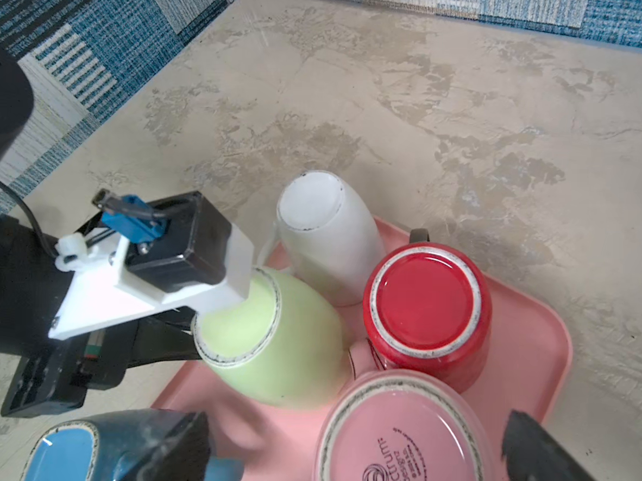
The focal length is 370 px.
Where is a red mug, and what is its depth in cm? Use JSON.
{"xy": [426, 303], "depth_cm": 23.3}
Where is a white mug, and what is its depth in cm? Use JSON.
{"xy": [321, 241], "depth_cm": 26.3}
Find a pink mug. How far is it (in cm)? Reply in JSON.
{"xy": [406, 472], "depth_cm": 16.7}
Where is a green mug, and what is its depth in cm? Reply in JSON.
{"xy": [281, 354], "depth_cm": 21.5}
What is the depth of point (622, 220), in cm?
31.8
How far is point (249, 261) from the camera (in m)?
0.176
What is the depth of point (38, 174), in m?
0.599
